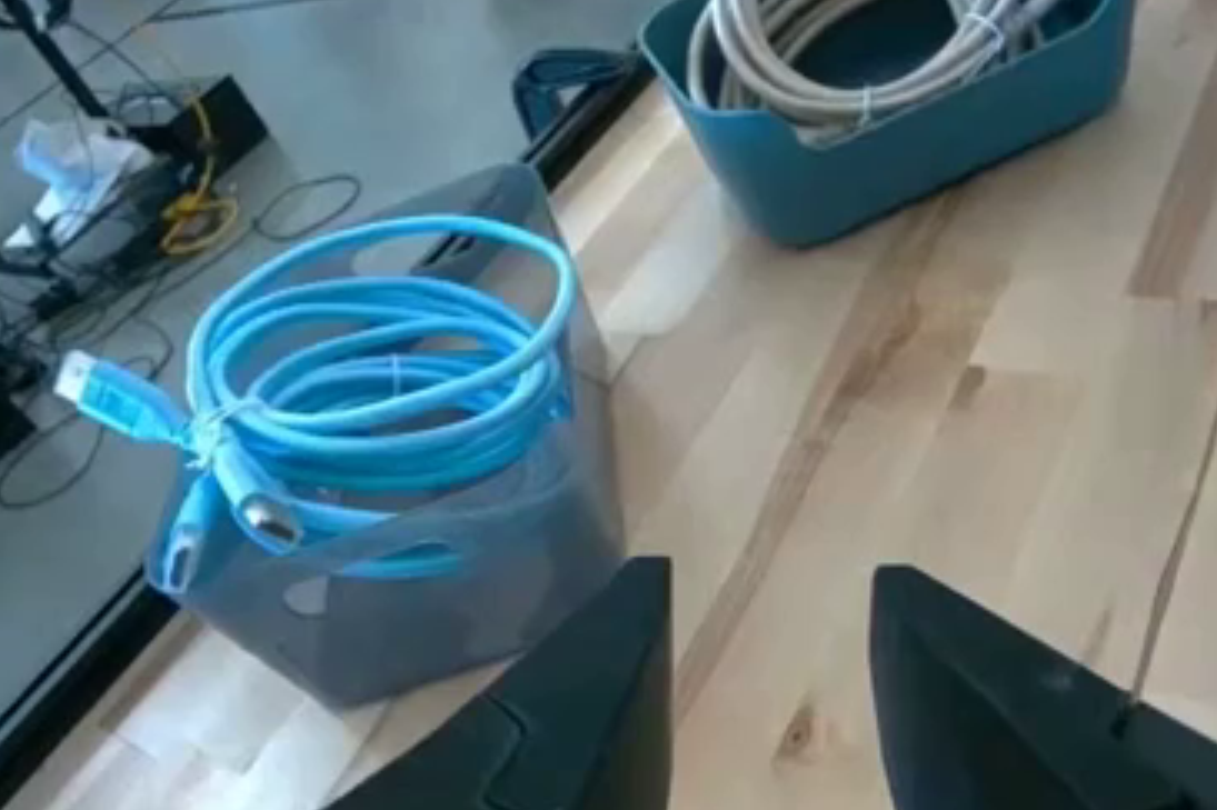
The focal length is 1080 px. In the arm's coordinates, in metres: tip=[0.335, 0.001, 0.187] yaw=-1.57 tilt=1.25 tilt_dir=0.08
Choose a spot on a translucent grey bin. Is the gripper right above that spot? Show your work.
Translucent grey bin: at (435, 561)
Going straight down, the gripper lands: below the picture
Gap right in the picture: about -0.121 m
Gap up in the picture: about 0.156 m
Picture right, in the arm's axes = (cos(yaw), sin(yaw)) = (cos(-1.57), sin(-1.57)) = (0.001, -1.000)
Picture up, in the arm's axes = (-sin(yaw), cos(yaw)) = (1.000, 0.001)
Move = gap right * picture right + gap up * picture up = -0.121 * (0.001, -1.000) + 0.156 * (1.000, 0.001) = (0.156, 0.121) m
Target = tip + move = (0.335, 0.001) + (0.156, 0.121) = (0.491, 0.122) m
Length of the move = sqrt(0.156^2 + 0.121^2) = 0.197 m
Lined up (within 0.02 m)? 0.197 >= 0.02, so no
